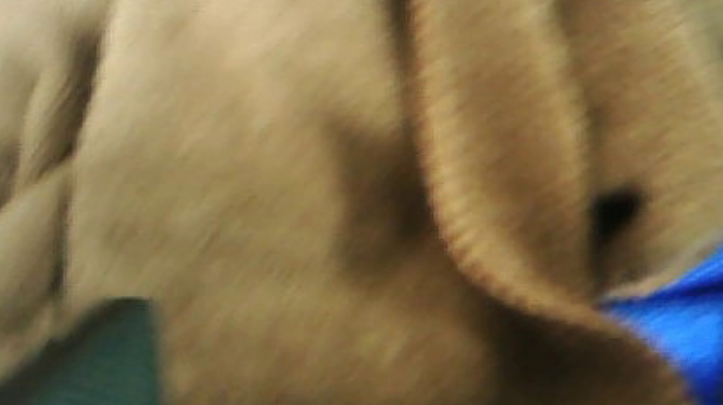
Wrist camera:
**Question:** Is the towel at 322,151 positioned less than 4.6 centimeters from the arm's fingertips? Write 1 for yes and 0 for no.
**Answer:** 1

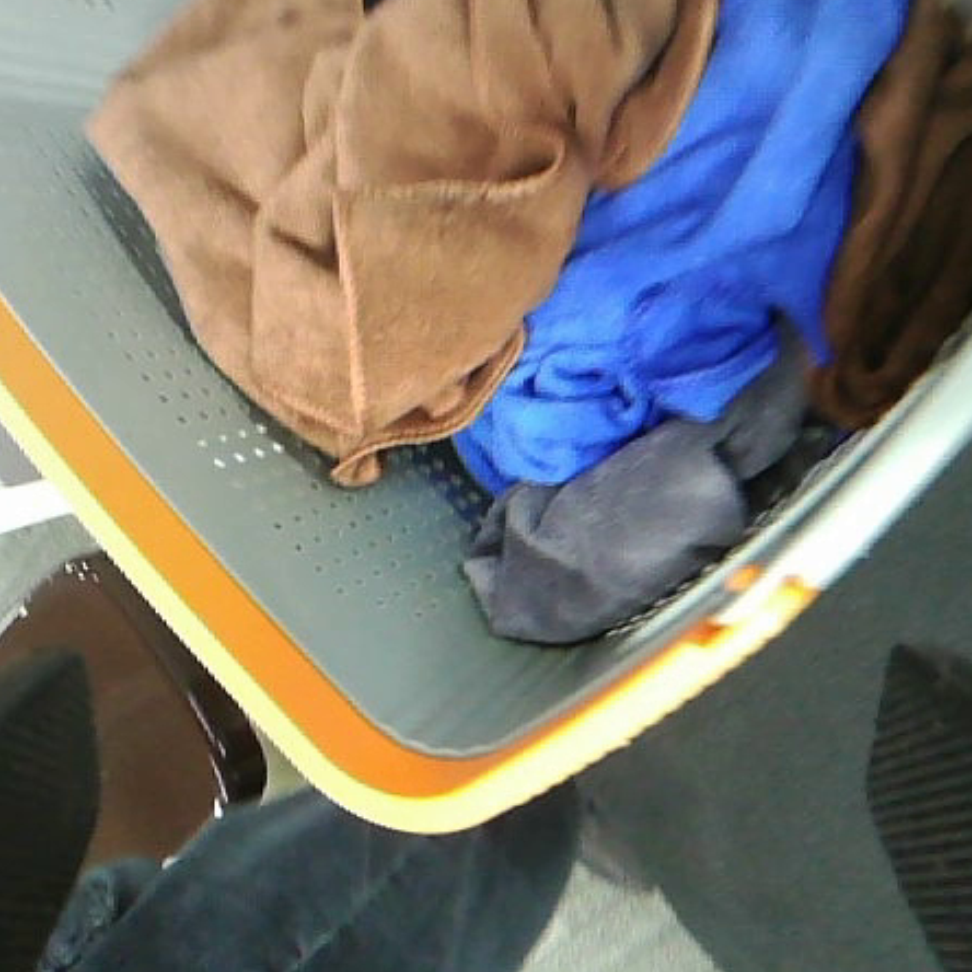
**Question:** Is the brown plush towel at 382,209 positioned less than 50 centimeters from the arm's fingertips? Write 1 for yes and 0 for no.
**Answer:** 1

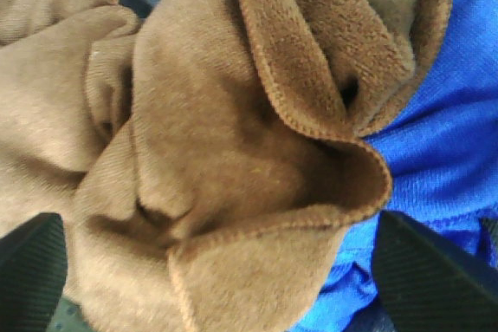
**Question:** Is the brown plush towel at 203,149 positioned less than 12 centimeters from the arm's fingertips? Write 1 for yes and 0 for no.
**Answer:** 1

